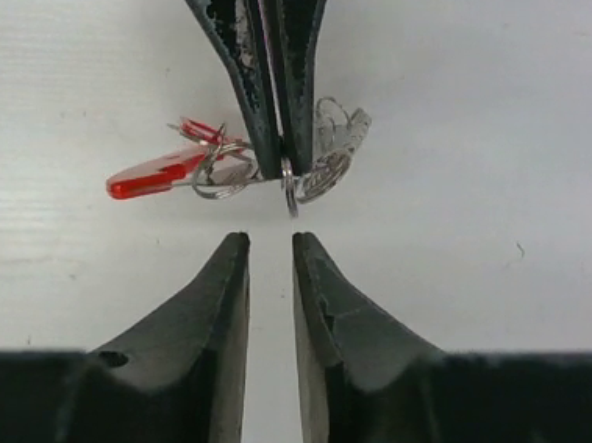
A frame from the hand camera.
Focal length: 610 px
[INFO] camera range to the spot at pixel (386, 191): 32.3 cm
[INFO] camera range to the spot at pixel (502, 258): 34.5 cm
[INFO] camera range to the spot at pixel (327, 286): 10.8 cm
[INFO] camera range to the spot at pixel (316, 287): 10.7 cm
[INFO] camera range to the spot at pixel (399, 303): 33.9 cm
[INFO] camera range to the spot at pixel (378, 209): 32.5 cm
